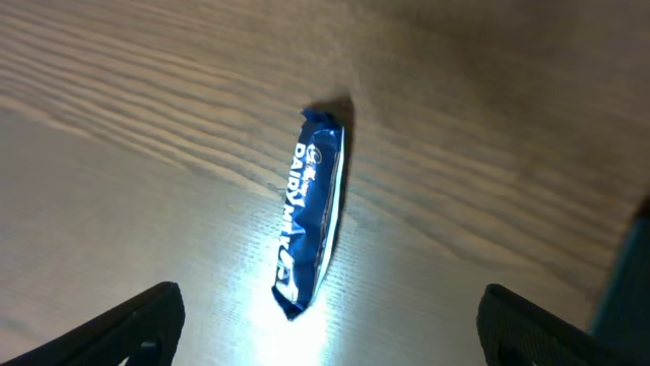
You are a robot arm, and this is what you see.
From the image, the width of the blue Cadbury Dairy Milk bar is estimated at 1.5 inches.
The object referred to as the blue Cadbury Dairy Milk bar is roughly 5.6 inches long.
